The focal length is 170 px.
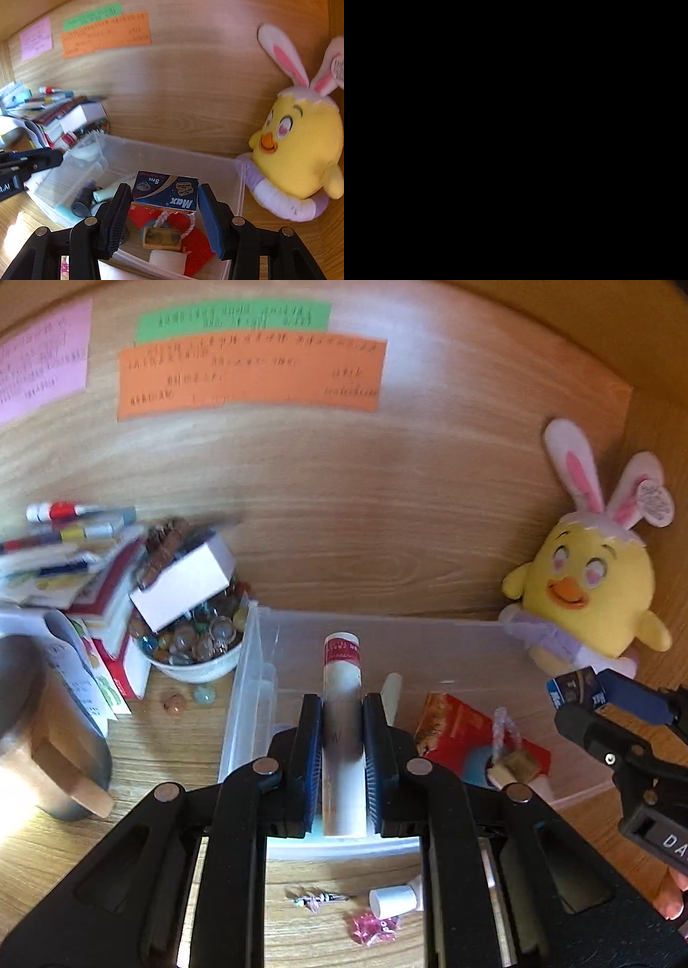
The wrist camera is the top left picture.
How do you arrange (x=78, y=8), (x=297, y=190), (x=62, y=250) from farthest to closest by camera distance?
1. (x=78, y=8)
2. (x=297, y=190)
3. (x=62, y=250)

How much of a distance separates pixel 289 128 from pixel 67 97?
416mm

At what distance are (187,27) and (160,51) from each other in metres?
0.06

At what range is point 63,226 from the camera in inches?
8.16

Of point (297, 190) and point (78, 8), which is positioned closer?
point (297, 190)

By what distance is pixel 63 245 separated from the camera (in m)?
0.06

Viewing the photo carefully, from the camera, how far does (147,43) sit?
0.858 ft

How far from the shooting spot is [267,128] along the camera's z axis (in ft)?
0.70

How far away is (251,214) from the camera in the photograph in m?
0.23

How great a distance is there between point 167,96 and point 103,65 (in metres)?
0.14

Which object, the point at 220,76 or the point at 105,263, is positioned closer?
the point at 105,263

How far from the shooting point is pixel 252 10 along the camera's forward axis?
0.19 metres

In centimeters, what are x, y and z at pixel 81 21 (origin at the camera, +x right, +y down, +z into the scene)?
(-17.4, -23.9, 24.6)

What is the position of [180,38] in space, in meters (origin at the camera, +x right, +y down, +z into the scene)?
(0.016, -0.166, 0.247)

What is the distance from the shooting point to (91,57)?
0.963 feet

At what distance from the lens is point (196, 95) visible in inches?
11.70

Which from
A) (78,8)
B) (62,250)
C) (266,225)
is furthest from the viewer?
(78,8)

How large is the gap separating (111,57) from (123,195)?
282 millimetres

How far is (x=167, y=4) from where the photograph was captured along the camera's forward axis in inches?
8.46

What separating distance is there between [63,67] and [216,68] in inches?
13.00

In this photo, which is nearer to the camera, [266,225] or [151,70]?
[266,225]

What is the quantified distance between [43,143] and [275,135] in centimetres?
42.1

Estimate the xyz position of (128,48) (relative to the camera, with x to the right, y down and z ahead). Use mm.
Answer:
(-75, -165, 273)
